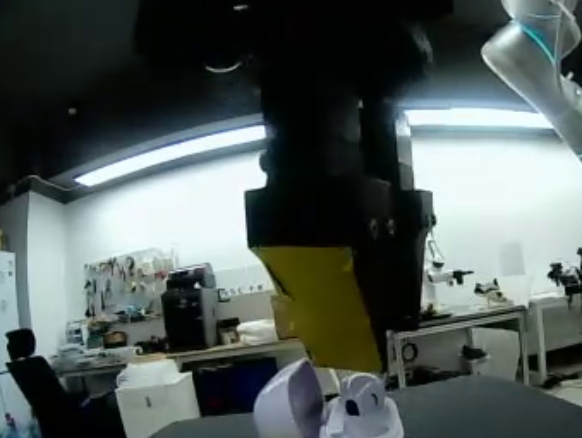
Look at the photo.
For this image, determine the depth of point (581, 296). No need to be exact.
Looks like 2.1 m.
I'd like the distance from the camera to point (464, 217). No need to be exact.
It's about 3.1 m away.
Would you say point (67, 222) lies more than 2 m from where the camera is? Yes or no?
yes
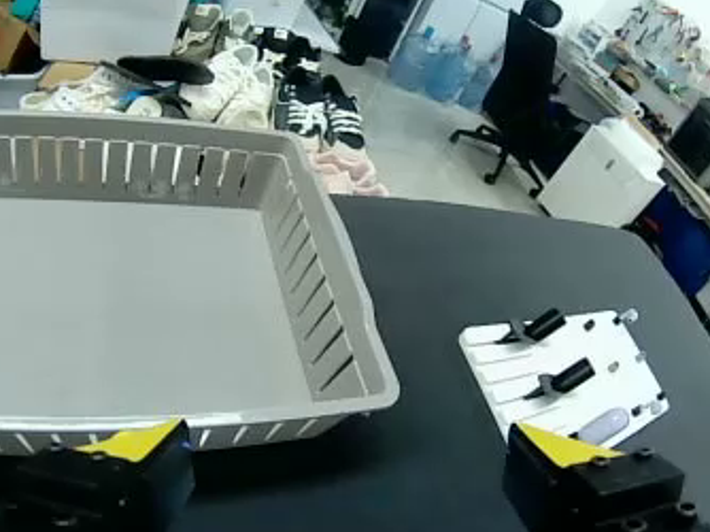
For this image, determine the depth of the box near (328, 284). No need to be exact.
Looks like 0.3 m.
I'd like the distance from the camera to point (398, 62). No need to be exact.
It's about 2.9 m away.
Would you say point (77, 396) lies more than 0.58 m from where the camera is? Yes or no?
no
